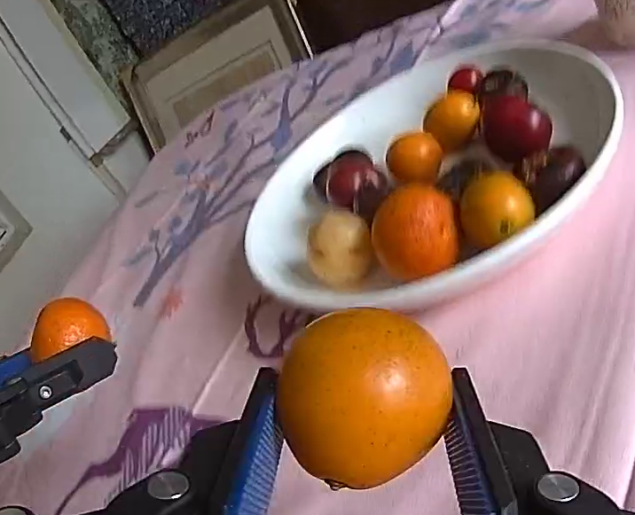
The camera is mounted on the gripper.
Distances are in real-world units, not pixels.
Distance, the spot at (x=81, y=440) to the spot at (x=453, y=251)? Round it. 31 cm.
distance from the spot at (x=484, y=498) to the spot at (x=90, y=204)? Round it. 166 cm.
For this image, determine the depth of the spot at (x=453, y=251). Round it. 26 cm.
What's the camera depth reading for the spot at (x=484, y=498)? Round it. 8 cm.
quick check: the spot at (x=402, y=359) or the spot at (x=81, y=440) closer to cam? The spot at (x=402, y=359).
Are the camera and the spot at (x=90, y=204) separated by more than 100 cm? Yes or no? Yes.
